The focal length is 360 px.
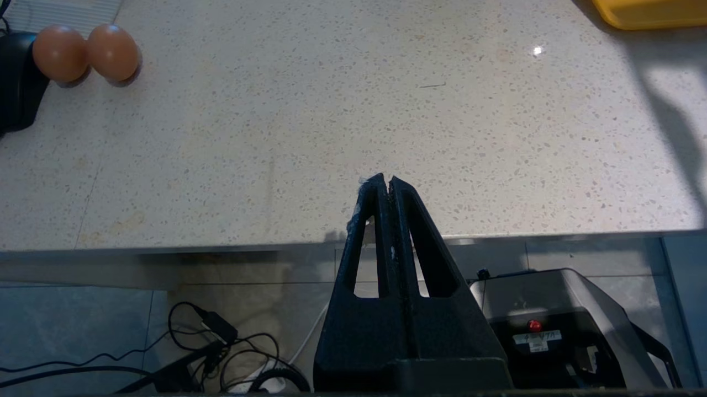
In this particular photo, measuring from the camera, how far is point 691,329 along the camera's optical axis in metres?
1.009

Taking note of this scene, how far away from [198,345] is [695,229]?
1233 mm

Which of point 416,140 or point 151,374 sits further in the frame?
point 151,374

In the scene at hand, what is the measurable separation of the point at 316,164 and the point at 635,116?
0.303 m

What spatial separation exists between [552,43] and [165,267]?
1.164m

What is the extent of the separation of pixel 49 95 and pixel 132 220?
0.622 feet

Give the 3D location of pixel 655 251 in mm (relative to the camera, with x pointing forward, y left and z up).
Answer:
(1111, -948, -159)

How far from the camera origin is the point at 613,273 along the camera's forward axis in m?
1.106

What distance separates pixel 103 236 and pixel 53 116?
6.28 inches

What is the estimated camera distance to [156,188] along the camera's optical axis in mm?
351

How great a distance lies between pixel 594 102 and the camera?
338 millimetres

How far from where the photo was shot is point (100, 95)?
38.8 cm

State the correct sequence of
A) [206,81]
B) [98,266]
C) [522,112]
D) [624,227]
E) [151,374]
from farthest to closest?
1. [151,374]
2. [98,266]
3. [206,81]
4. [522,112]
5. [624,227]

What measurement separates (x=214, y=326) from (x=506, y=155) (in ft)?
3.538

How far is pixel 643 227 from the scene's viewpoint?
304 mm

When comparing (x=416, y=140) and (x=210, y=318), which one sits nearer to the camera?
(x=416, y=140)

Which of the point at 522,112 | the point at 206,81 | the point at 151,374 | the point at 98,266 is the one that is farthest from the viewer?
the point at 151,374

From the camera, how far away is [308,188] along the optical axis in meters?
0.337

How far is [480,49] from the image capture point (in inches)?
14.28

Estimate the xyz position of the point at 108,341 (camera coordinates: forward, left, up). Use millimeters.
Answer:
(1167, 813, -463)

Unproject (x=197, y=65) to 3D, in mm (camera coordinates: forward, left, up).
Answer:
(387, 171, 149)

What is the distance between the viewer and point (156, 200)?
1.141 feet

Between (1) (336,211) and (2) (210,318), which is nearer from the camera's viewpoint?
(1) (336,211)
